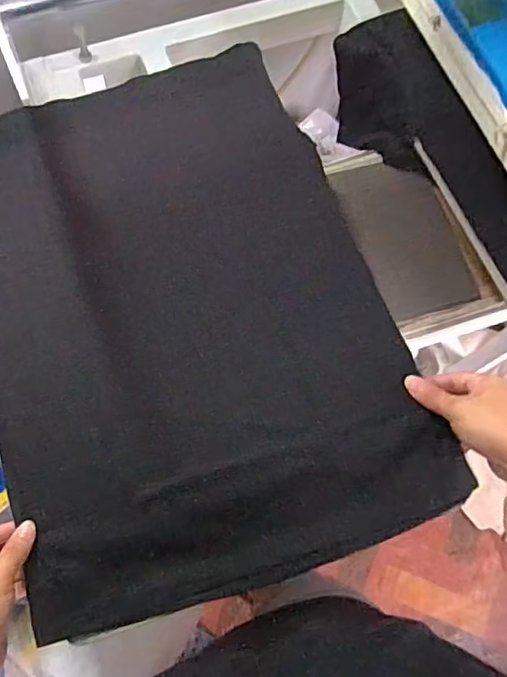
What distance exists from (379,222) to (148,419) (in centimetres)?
44.6

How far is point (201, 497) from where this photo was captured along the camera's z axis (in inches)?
22.30

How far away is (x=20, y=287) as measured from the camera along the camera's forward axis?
1.898 feet

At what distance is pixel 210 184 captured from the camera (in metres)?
0.656

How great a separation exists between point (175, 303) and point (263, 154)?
216mm

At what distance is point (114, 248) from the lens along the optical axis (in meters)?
0.609

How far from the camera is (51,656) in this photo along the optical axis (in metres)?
0.867

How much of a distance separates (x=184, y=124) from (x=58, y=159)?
0.162 metres

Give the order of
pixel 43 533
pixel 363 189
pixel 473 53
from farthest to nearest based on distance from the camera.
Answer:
pixel 363 189 > pixel 473 53 > pixel 43 533

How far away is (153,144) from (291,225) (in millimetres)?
201

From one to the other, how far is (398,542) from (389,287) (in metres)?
0.867

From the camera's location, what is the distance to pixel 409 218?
0.811 m

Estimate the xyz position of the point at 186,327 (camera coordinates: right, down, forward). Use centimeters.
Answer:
(-7.9, -1.1, 60.0)

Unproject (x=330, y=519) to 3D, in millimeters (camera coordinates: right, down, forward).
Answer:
(74, 190, 589)

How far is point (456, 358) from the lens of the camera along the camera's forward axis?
140.6 cm

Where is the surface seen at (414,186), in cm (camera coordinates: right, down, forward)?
(21.1, -20.7, 80.4)

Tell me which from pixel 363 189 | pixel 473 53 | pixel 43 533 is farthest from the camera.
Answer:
pixel 363 189

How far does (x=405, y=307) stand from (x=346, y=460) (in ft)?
0.985

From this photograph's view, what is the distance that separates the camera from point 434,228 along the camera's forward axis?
0.811 meters

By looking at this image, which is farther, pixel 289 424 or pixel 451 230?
pixel 451 230

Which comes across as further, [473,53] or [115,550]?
[473,53]

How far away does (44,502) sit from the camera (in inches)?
19.80

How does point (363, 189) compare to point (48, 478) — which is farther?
point (363, 189)
